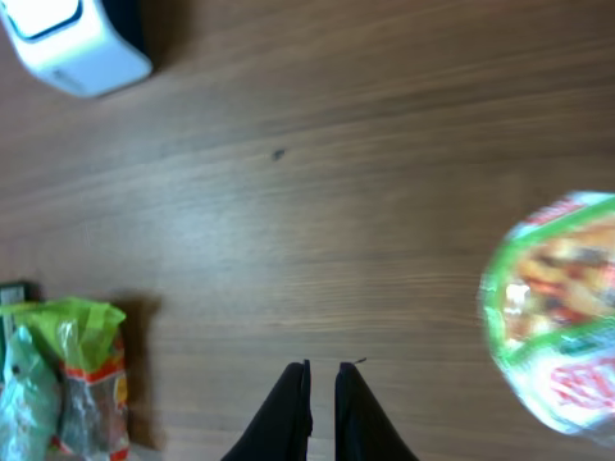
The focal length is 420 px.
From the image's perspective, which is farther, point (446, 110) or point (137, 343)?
point (137, 343)

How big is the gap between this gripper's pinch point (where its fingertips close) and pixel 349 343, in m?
0.22

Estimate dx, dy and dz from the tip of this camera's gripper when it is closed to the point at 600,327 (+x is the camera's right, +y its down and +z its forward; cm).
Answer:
(11.2, 0.3, 6.3)

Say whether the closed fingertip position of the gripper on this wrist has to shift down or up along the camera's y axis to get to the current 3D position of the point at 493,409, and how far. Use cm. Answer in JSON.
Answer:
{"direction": "down", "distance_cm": 8.4}

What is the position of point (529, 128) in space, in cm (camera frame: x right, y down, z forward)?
(14.2, -6.5, 25.8)

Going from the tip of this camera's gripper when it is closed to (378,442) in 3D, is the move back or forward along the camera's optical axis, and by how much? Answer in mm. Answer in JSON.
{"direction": "back", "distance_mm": 36}

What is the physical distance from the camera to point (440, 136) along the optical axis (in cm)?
27.8

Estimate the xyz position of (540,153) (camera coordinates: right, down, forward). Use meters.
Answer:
(0.147, -0.049, 0.256)

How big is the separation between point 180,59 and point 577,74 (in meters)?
0.29

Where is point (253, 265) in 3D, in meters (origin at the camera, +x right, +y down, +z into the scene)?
(-0.043, 0.028, 0.331)

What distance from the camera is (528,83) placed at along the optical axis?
25.7 cm

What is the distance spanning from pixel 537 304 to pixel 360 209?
15.0 centimetres

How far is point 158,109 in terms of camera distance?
1.180ft

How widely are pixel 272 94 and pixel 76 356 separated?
0.875ft

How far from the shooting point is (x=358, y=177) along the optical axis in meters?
0.30

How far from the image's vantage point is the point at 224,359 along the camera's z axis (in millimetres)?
344

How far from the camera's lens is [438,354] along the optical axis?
0.28 metres

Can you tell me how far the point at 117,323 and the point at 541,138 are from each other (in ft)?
1.14

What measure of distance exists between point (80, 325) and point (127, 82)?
212 mm

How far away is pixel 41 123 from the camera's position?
41.0cm

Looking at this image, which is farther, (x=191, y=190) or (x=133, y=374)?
(x=133, y=374)

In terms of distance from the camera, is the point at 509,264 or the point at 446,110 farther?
the point at 446,110

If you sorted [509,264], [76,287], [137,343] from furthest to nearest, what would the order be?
[76,287] → [137,343] → [509,264]

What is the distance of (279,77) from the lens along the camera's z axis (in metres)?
0.32

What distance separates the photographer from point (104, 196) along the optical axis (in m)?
0.38

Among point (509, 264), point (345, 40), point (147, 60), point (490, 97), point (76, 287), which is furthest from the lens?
point (76, 287)

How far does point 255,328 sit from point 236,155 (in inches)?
5.46
